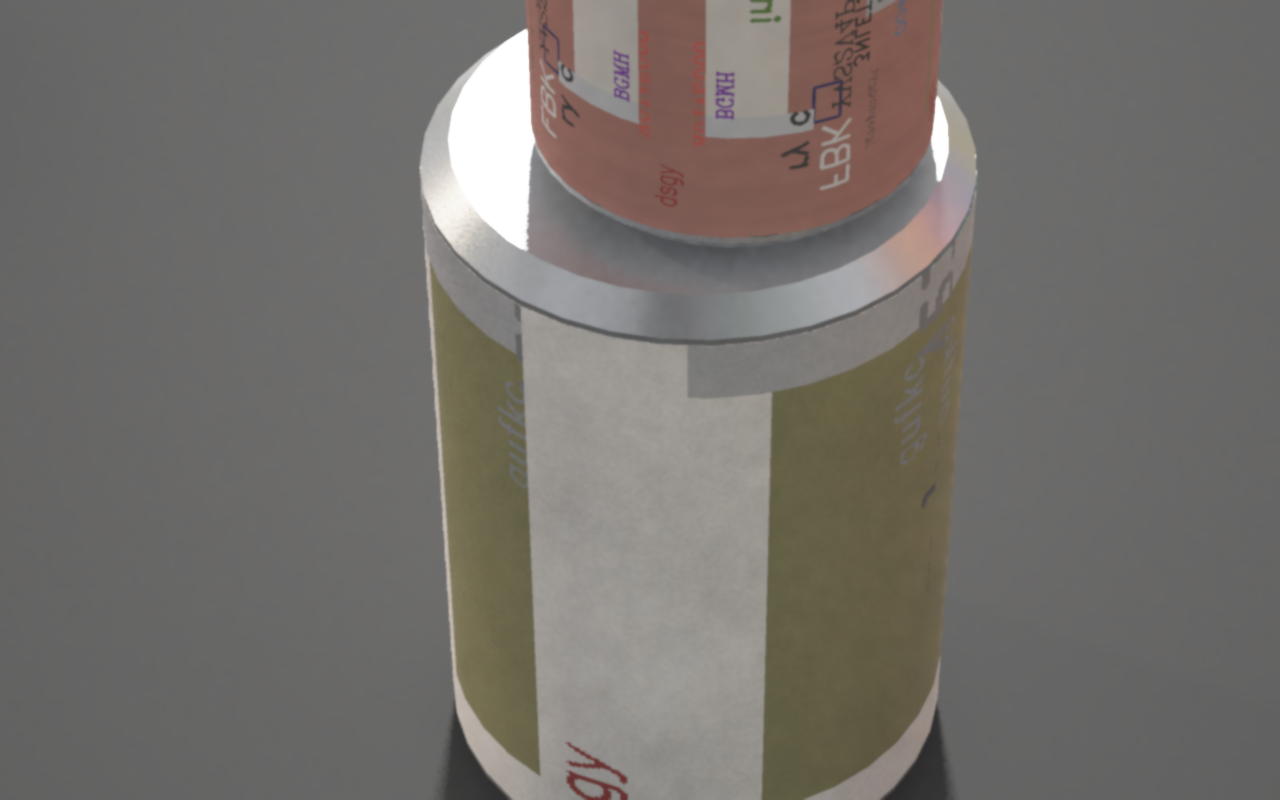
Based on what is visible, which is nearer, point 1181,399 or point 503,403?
point 503,403

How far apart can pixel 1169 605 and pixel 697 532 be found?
0.12 metres

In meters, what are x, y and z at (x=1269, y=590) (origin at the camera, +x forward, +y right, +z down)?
(0.534, 0.100, 0.030)

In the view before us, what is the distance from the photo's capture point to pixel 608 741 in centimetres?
47.4

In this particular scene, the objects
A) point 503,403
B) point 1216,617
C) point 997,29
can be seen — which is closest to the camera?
point 503,403

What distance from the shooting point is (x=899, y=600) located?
47.0cm

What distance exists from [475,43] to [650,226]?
0.23 m

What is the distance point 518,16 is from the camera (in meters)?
0.65

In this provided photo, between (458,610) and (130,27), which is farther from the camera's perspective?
(130,27)

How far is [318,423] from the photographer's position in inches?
22.25

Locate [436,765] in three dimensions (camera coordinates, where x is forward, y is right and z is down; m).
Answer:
(0.509, -0.031, 0.055)

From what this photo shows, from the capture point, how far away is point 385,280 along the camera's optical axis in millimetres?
592

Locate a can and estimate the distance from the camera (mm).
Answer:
(689, 474), 436 mm

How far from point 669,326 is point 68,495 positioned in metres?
0.17

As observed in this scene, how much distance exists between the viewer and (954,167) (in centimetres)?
44.0

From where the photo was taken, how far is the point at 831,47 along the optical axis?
15.88 inches

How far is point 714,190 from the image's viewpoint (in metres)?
0.41

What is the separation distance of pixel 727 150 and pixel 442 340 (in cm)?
5.9
